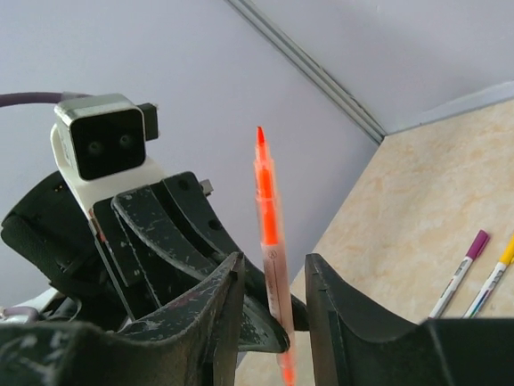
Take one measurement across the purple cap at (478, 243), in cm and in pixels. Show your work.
Real span ≈ 3.9 cm
Edge pixels: (470, 257), (485, 232)
Apparent span = √((485 - 470)² + (257 - 232)²) = 29 px
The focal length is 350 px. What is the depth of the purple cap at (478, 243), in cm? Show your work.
Depth = focal length · real span / apparent span = 350 · 3.9 / 29 = 47.1 cm
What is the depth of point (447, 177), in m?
0.595
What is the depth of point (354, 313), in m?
0.087
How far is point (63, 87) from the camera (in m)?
0.711
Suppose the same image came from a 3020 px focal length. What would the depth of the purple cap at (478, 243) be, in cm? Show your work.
Depth = focal length · real span / apparent span = 3020 · 3.9 / 29 = 406.1 cm
